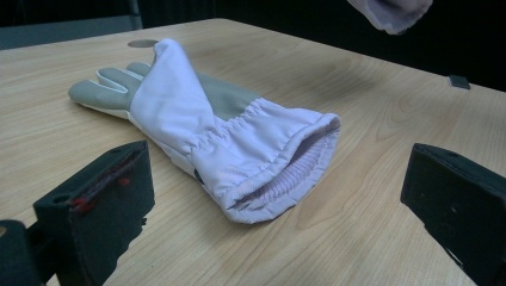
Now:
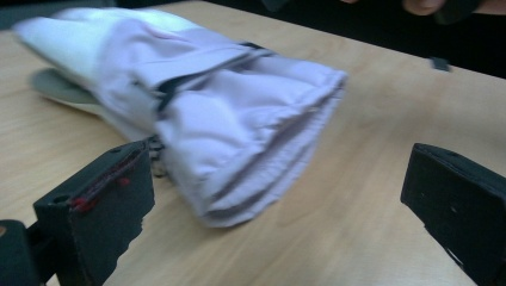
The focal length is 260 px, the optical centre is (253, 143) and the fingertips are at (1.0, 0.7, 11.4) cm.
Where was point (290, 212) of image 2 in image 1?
[308, 217]
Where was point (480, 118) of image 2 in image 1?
[501, 135]
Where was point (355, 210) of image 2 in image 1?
[370, 218]
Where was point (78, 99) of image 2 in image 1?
[108, 106]
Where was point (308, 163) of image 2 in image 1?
[326, 172]
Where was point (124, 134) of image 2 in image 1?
[153, 136]
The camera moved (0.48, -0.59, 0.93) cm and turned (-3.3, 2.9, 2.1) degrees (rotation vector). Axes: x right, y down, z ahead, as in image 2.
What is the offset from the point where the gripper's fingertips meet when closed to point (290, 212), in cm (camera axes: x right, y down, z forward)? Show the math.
Match in image 1: (308, 217)
Lens distortion: small
Without the rotation = (308, 217) rotated by (3.3, -2.9, -2.1) degrees = (296, 199)
Shift in y = 199 - 212 = -13 px
Pixels from centre = 199 - 143 = 56 px
Depth = (focal length * move down - pixels from centre * move ahead) / shift = (260 * (-0.59) - 56 * 0.93) / (-13) = (-153.4 - 52.08) / (-13) = -205.48 / (-13) = 15.8 cm
Right of the camera = (x - centre x) * depth / focal length = (290 - 253) * 15.8 / 260 = 2.2 cm
Down from the camera = (y - centre y) * depth / focal length = (212 - 143) * 15.8 / 260 = 4.2 cm
From the fingertips = (right, down, depth) - fingertips = (2.2, 4.2, 15.8) - (1.0, 0.7, 11.4) = (1.2, 3.5, 4.4) cm
Between the fingers? no
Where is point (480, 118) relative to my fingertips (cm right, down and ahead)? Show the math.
Match in image 1: (501, 135)
Lens distortion: small
Without the rotation = (501, 135) rotated by (3.3, -2.9, -2.1) degrees = (477, 112)
Shift in y = 112 - 118 = -6 px, too small to triangulate
Depth by eye ~ 25.2 cm
Right of the camera ~ 22.3 cm
Down from the camera ~ -2.4 cm
From the fingertips = (right, down, depth) - fingertips = (22.3, -2.4, 25.2) - (1.0, 0.7, 11.4) = (21.3, -3.1, 13.8) cm
Between the fingers? no
